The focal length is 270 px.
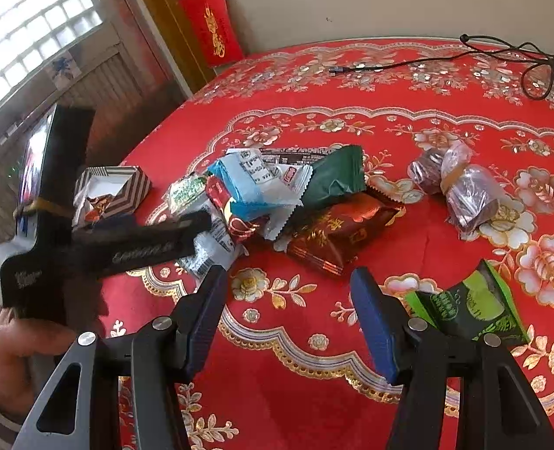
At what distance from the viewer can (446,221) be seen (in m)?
0.169

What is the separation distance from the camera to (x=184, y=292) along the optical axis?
212 mm

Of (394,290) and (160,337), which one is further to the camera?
(394,290)

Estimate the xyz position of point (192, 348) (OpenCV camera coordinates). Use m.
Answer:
(-0.027, 0.039, 0.075)

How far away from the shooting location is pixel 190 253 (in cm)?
17.1

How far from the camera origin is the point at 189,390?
15.8 cm

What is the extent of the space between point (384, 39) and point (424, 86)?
253 mm

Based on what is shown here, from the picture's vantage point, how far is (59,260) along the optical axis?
104 mm

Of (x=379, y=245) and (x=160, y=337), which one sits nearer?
(x=160, y=337)

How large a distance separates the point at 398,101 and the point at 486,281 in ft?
0.807

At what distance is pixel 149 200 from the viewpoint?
32.2 centimetres

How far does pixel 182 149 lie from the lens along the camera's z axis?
0.374 metres

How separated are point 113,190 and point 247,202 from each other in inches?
12.77

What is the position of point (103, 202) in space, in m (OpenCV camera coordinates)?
(-0.232, -0.026, 0.304)

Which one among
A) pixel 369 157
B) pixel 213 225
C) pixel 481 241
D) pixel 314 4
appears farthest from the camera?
pixel 314 4

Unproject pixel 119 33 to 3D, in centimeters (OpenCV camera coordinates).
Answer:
(-43.7, -50.5, 49.3)

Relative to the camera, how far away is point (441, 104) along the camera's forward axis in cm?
24.6

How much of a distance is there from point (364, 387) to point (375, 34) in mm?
623

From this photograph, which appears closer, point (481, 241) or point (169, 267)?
point (481, 241)

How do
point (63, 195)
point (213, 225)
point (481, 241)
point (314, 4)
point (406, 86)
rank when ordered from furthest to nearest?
point (314, 4)
point (406, 86)
point (213, 225)
point (481, 241)
point (63, 195)

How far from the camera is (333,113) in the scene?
300mm

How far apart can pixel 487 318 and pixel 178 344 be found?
0.449ft

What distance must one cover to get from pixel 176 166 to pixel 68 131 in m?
0.243
